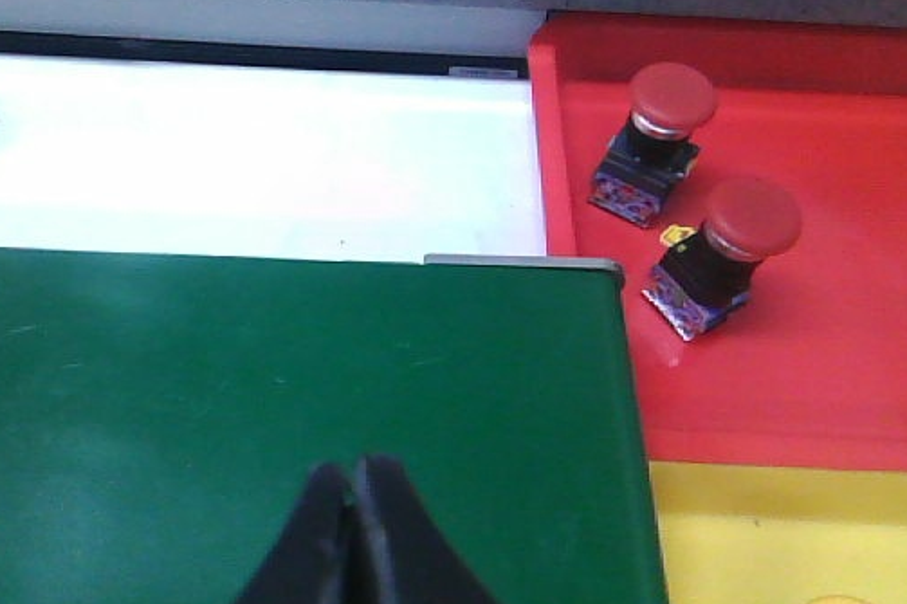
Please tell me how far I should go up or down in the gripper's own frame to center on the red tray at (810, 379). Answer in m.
0.107 m down.
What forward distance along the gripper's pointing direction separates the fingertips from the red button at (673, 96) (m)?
0.292 m.
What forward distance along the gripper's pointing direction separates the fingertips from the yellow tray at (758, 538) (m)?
0.206 m.
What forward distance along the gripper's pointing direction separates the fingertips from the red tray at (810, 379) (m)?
0.261 m.
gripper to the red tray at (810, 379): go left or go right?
Right.
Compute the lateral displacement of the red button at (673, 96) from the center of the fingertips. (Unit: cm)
13.6 cm to the right.
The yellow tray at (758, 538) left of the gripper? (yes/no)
No.
